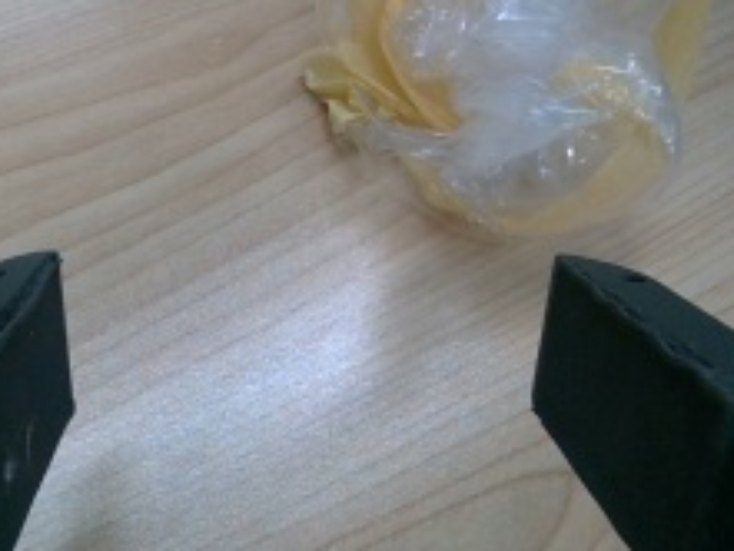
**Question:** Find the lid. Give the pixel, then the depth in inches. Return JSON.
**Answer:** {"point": null, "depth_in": null}

**Question:** Check whether the camera can see a wrapper. Return JSON.
**Answer:** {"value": true}

**Question:** Between the point at <400, 343> and the point at <68, 449>, which is at greater depth? Return JSON.
**Answer:** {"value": "point at <400, 343>"}

